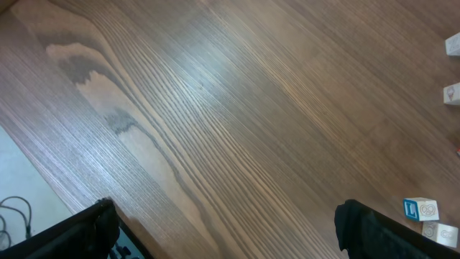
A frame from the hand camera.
Determine the left-right offset of the pale cube at (440, 232) from the fingertips.
Answer: 0.321 m to the right
Report the pale cube at (440, 232)'s offset above or below the gripper's aim line in the end effector's frame.
Answer: 0.224 m down
What is the remaining forward travel for the fingers to reach the pale cube at (440, 232)?
Answer: 0.179 m
would 0.5 m of forward travel leave the gripper short of the blue-edged cube at (420, 207)
Return a boolean.
Answer: False
teleop check: sideways distance from claw to the blue-edged cube at (420, 207)?
Answer: 0.295 m to the right
